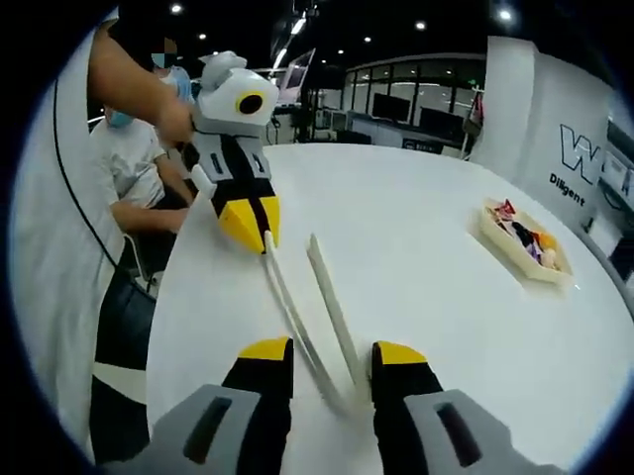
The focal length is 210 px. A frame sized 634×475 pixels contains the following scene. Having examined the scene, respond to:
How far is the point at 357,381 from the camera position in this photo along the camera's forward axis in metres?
0.102

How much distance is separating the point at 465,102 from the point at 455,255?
3.758 m

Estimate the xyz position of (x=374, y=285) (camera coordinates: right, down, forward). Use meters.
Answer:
(0.037, 0.031, 0.164)

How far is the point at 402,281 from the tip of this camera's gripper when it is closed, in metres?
0.072

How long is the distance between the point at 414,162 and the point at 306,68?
52.9 centimetres

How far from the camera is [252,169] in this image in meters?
0.167

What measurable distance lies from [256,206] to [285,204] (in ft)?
0.337

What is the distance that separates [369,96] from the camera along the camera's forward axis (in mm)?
4046

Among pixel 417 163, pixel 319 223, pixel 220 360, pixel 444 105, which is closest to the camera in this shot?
pixel 220 360

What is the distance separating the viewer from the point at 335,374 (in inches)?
4.16

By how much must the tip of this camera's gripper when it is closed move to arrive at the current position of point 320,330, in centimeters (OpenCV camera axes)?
(-1.7, -0.1, 0.2)

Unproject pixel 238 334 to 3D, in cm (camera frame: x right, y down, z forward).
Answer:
(-5.9, 5.7, 11.9)

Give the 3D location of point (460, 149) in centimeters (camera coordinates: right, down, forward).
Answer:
(163.6, -121.1, 201.7)

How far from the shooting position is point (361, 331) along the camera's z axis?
0.131 metres

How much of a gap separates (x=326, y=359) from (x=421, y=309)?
3.28 inches

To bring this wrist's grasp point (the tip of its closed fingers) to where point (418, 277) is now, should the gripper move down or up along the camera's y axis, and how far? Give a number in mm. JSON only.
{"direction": "up", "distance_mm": 28}

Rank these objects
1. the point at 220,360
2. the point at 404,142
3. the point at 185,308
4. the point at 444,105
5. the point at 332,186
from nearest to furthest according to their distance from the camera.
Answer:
1. the point at 220,360
2. the point at 185,308
3. the point at 332,186
4. the point at 404,142
5. the point at 444,105

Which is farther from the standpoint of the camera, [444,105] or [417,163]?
[444,105]

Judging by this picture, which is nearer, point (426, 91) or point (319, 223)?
point (319, 223)

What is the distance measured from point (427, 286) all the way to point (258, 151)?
0.661 ft

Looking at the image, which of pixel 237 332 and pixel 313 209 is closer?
pixel 237 332

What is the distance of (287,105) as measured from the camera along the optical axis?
623 millimetres

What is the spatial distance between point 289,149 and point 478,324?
1.824 feet

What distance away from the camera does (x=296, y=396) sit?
3.64 inches

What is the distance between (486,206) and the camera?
11.40 inches

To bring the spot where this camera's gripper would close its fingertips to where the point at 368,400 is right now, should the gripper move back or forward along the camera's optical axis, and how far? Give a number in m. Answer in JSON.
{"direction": "back", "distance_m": 0.035}

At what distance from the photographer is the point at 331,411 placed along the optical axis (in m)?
0.087
